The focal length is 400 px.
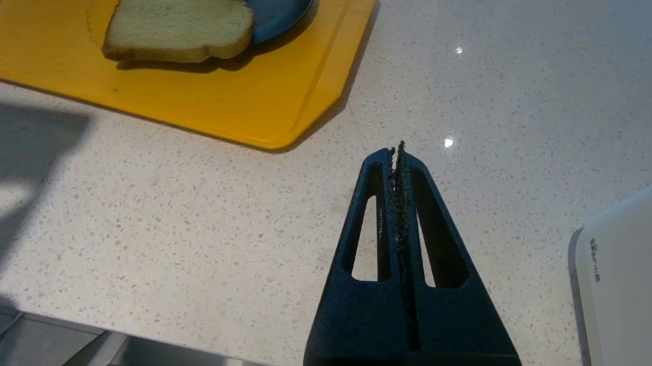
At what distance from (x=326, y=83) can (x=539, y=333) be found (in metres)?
0.285

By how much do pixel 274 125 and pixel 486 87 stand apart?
0.217 m

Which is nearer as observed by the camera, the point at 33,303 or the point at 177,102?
the point at 33,303

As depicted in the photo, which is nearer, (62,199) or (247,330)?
(247,330)

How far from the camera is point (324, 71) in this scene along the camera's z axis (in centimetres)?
39.3

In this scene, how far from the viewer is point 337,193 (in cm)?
34.3

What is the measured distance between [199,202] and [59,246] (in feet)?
0.354

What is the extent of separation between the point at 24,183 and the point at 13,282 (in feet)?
0.277

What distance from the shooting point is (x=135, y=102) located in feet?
1.258

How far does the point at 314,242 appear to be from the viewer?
0.324m

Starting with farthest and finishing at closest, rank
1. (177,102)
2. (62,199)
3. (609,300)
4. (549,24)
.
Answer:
(549,24)
(177,102)
(62,199)
(609,300)

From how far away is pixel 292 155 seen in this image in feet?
1.180

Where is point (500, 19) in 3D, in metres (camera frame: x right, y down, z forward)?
(0.199, -0.187, 0.438)

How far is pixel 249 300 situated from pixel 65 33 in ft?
1.127

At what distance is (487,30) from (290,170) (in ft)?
0.904

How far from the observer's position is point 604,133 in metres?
0.377

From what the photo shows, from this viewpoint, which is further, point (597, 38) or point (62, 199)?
point (597, 38)

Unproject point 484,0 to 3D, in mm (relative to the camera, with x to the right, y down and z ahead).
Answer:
(185, -214, 450)

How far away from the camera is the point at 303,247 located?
32.2 centimetres

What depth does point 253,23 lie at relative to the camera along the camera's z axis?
417mm

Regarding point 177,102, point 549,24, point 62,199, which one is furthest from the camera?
point 549,24

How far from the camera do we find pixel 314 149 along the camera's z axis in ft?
1.189

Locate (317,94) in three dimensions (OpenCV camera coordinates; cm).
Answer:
(-0.7, -8.4, 37.9)
